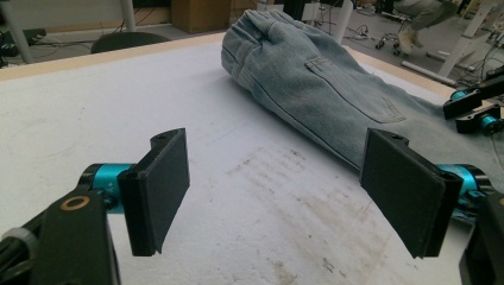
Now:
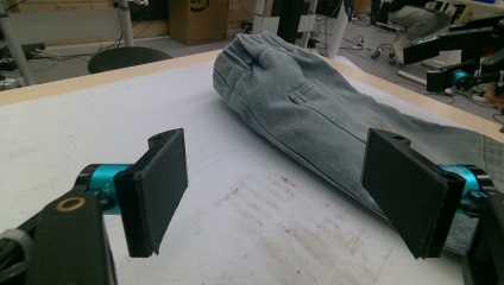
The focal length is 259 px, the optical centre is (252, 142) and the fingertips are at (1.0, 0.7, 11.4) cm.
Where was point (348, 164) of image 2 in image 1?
[358, 140]
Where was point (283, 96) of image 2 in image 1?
[295, 68]
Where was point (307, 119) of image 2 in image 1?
[319, 93]
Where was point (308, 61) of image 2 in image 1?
[318, 37]
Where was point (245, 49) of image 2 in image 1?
[253, 24]
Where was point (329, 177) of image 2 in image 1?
[339, 152]
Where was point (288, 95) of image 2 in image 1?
[303, 63]
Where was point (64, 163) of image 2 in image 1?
[78, 133]
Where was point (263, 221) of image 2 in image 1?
[274, 190]
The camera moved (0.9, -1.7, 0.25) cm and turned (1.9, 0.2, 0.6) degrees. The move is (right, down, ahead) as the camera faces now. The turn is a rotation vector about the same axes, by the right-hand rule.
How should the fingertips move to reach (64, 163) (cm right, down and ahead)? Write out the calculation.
In image 1: (78, 133)
Lens distortion: small
Corrected for the turn = (78, 133) rotated by (-1.9, -0.2, -0.6) degrees = (77, 143)
Shift in y = 143 - 163 = -20 px
Pixels from centre = 143 - 142 = 1 px
Depth = (focal length · move down - pixels from centre · move ahead) / shift = (259 · (-1.7) - 1 · 0.25) / (-20) = (-440.3 - 0.25) / (-20) = -440.55 / (-20) = 22.0 cm
Right of the camera = (x - centre x) · depth / focal length = (64 - 252) · 22.0 / 259 = -16.0 cm
Down from the camera = (y - centre y) · depth / focal length = (163 - 142) · 22.0 / 259 = 1.8 cm
From the fingertips = (right, down, depth) - fingertips = (-16.0, 1.8, 22.0) - (1.0, 0.7, 11.4) = (-17.0, 1.1, 10.6) cm
Between the fingers? no
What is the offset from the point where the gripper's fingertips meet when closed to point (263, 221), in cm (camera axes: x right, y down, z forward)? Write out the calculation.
In image 1: (274, 190)
Lens distortion: small
Corrected for the turn = (274, 190) rotated by (-1.9, -0.2, -0.6) degrees = (274, 199)
Shift in y = 199 - 221 = -22 px
Pixels from centre = 199 - 142 = 57 px
Depth = (focal length · move down - pixels from centre · move ahead) / shift = (259 · (-1.7) - 57 · 0.25) / (-22) = (-440.3 - 14.25) / (-22) = -454.55 / (-22) = 20.7 cm
Right of the camera = (x - centre x) · depth / focal length = (263 - 252) · 20.7 / 259 = 0.9 cm
Down from the camera = (y - centre y) · depth / focal length = (221 - 142) · 20.7 / 259 = 6.3 cm
From the fingertips = (right, down, depth) - fingertips = (0.9, 6.3, 20.7) - (1.0, 0.7, 11.4) = (-0.1, 5.6, 9.3) cm
Between the fingers? no
